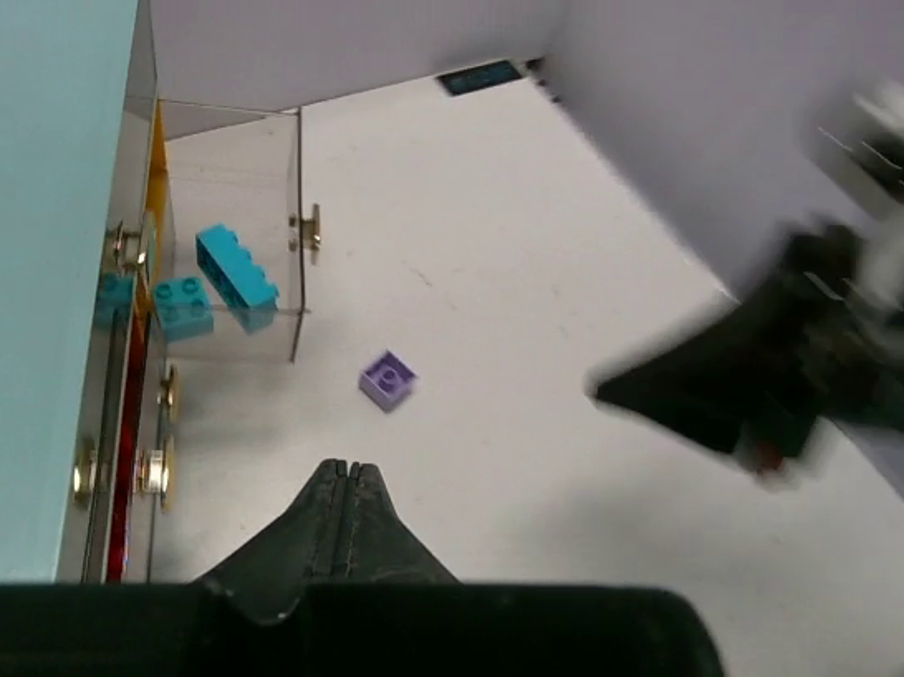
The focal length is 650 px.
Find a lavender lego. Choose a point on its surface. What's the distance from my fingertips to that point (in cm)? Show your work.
Where the fingertips would meet: at (349, 476), depth ≈ 14.9 cm
Lavender lego: at (388, 381), depth ≈ 50.4 cm
Forward = object depth − fingertip depth = 50.4 − 14.9 = 35.5 cm
Right of the fingertips ≈ 1.7 cm
Down from the fingertips ≈ -3.4 cm
Total distance = √(forward² + right² + down²) = √(35.5² + 1.7² + (-3.4)²) = 35.7 cm
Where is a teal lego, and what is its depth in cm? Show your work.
Position in the image: (181, 302)
Edge pixels: (176, 278), (189, 336)
Size in pixels = √((189 − 176)² + (336 − 278)²) = 59 px
Actual size ≈ 3.7 cm
Distance from the camera = focal length × actual size ÷ size in pixels = 650 × 3.7 ÷ 59 = 40.8 cm
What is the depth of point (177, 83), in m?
0.554
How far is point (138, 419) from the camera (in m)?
0.316
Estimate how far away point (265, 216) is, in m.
0.578
